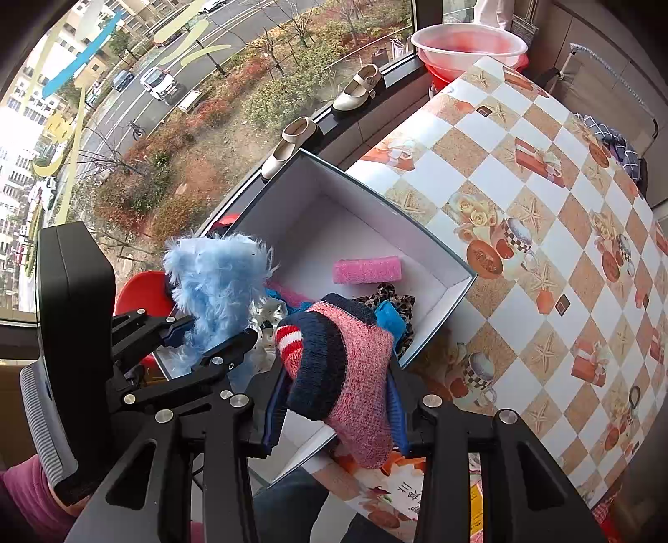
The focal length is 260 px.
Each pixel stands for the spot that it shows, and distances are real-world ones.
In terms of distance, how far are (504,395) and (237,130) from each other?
203.1 centimetres

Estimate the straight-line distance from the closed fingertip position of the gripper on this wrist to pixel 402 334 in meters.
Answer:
0.121

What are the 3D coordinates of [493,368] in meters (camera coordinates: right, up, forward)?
(0.187, -0.099, 0.255)

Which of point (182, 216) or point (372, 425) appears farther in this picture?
point (182, 216)

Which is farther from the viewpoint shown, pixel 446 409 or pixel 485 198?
pixel 485 198

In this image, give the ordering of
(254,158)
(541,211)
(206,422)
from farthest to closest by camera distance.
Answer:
(254,158)
(541,211)
(206,422)

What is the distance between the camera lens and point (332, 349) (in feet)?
0.300

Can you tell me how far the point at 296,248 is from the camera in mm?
320

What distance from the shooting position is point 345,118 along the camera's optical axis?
0.747 m

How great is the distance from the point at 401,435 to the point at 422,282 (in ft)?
0.770

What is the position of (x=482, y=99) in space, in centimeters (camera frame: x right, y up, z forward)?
(23.9, 30.6, 28.8)

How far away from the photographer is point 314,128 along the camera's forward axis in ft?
2.257

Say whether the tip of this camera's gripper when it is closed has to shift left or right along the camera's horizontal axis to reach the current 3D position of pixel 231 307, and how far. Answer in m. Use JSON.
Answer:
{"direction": "left", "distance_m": 0.069}

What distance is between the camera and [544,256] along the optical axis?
25.3cm

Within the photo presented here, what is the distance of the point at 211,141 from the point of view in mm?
1560

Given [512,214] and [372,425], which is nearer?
[372,425]

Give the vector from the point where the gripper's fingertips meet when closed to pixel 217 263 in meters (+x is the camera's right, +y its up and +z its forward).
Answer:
(-0.075, 0.050, 0.017)

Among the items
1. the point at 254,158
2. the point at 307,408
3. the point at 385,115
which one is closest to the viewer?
the point at 307,408

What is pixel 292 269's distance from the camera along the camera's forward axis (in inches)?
12.48

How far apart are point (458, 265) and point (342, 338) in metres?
0.144

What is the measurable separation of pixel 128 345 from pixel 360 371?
0.147m

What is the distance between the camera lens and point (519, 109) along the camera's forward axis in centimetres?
27.2

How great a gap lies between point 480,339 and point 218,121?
2.222 meters

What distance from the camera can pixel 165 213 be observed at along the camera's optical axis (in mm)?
1531

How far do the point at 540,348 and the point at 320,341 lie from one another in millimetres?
308

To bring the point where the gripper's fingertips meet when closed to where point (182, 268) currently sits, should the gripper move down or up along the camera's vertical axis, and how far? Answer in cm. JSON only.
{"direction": "up", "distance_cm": 4.8}

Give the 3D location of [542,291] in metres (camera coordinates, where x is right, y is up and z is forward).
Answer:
(0.260, -0.007, 0.250)
